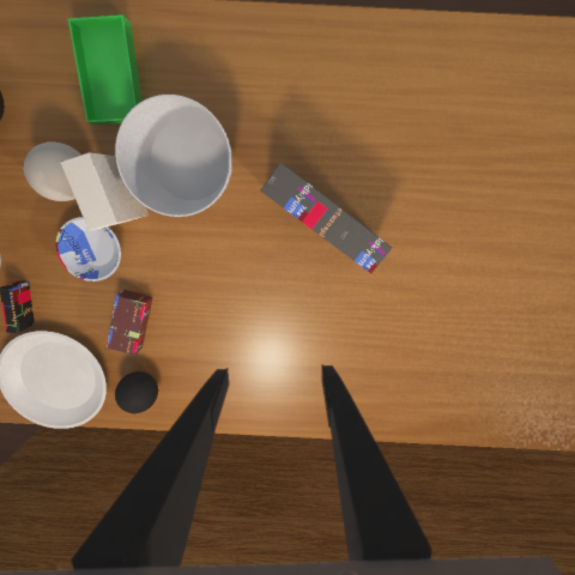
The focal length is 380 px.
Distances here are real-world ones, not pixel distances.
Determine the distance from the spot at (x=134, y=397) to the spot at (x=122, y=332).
8.7 cm
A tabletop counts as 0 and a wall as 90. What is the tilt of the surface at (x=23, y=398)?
36°
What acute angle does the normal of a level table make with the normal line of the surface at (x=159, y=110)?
78°
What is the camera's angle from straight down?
16°
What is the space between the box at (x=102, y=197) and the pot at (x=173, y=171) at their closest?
1.2 cm
